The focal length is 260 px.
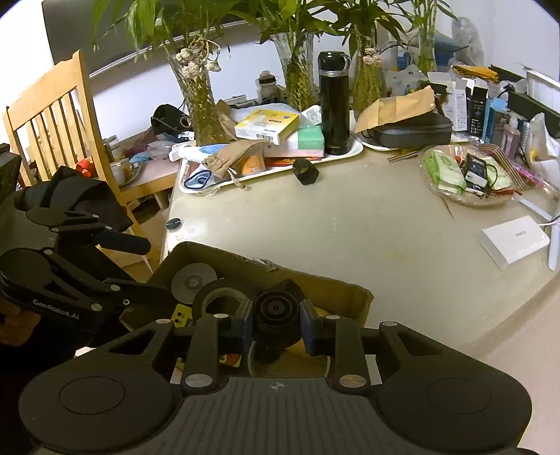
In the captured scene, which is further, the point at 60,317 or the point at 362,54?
the point at 362,54

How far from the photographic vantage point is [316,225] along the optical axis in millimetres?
424

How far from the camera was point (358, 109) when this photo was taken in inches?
27.29

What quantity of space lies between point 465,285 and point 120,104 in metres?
1.343

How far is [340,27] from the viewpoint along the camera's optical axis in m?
0.529

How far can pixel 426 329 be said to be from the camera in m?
0.269

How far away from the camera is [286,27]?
0.459 metres

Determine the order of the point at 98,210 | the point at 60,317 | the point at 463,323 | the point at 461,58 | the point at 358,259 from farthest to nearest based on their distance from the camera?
the point at 461,58, the point at 98,210, the point at 358,259, the point at 463,323, the point at 60,317

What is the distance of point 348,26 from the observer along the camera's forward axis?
53.4 cm

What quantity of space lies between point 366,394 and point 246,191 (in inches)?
19.63

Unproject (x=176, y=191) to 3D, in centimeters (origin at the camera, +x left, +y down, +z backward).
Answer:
(23.5, -12.0, -57.1)

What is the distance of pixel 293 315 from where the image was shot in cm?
12.5

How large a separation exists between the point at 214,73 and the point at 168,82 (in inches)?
8.08

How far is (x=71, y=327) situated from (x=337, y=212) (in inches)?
16.06

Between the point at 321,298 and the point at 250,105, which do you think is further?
the point at 250,105

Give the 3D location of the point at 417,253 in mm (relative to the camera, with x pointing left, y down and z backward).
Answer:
(-207, 15, -350)

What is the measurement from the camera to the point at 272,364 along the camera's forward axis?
10.25 inches

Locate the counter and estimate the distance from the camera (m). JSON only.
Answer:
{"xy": [350, 230], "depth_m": 0.404}
